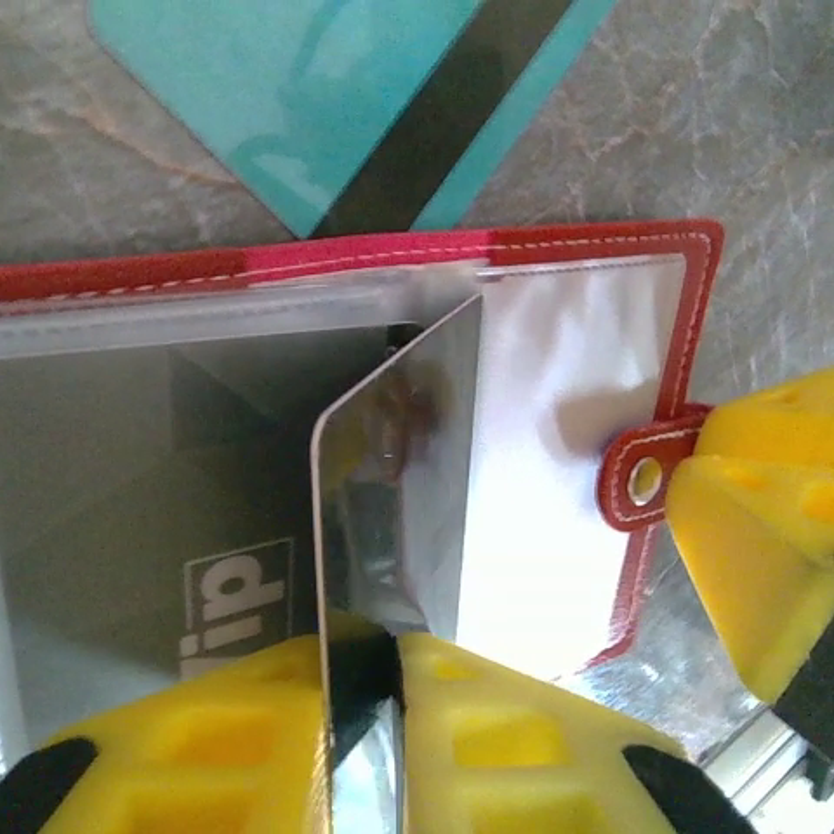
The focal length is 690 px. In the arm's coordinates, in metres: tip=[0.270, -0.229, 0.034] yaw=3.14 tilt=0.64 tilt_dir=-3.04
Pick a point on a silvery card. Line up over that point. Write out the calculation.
Silvery card: at (395, 496)
Where the gripper would land: (313, 618)
Error right in the image ≈ 0.008 m
Error up in the image ≈ 0.023 m
Image right, in the arm's axes = (cos(yaw), sin(yaw)) = (cos(3.14), sin(3.14)) = (-1.000, 0.002)
Image up, in the arm's axes = (-sin(yaw), cos(yaw)) = (-0.002, -1.000)
Move = error right × image right + error up × image up = 0.008 × (-1.000, 0.002) + 0.023 × (-0.002, -1.000) = (-0.008, -0.023) m
New position = tip + move = (0.270, -0.229) + (-0.008, -0.023) = (0.262, -0.252) m
Distance to move = √((-0.008)² + (-0.023)²) = 0.024 m
Lined up before the move (within 0.02 m)? 0.024 ≥ 0.02, so no
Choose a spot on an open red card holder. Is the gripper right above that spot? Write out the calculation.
Open red card holder: at (72, 287)
Where the gripper would land: (313, 618)
Error right in the image ≈ -0.026 m
Error up in the image ≈ 0.054 m
Image right, in the arm's axes = (cos(yaw), sin(yaw)) = (cos(3.14), sin(3.14)) = (-1.000, 0.002)
Image up, in the arm's axes = (-sin(yaw), cos(yaw)) = (-0.002, -1.000)
Move = error right × image right + error up × image up = -0.026 × (-1.000, 0.002) + 0.054 × (-0.002, -1.000) = (0.026, -0.054) m
New position = tip + move = (0.270, -0.229) + (0.026, -0.054) = (0.296, -0.283) m
Distance to move = √(0.026² + (-0.054)²) = 0.060 m
Lined up (within 0.02 m)? 0.060 ≥ 0.02, so no
